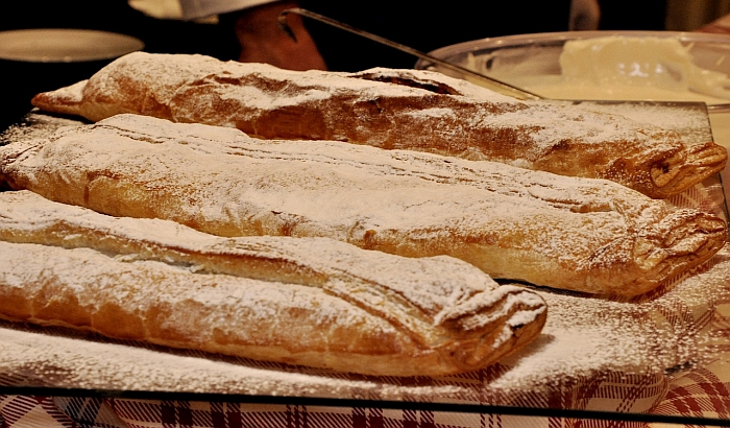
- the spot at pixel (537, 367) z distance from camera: 469 mm
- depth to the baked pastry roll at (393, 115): 656 mm
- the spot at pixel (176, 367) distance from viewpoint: 479 mm
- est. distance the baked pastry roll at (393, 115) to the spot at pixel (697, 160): 171 mm
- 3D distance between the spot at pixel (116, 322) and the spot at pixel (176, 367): 39 mm
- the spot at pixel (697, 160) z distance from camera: 616 mm
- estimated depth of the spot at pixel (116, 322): 497 mm
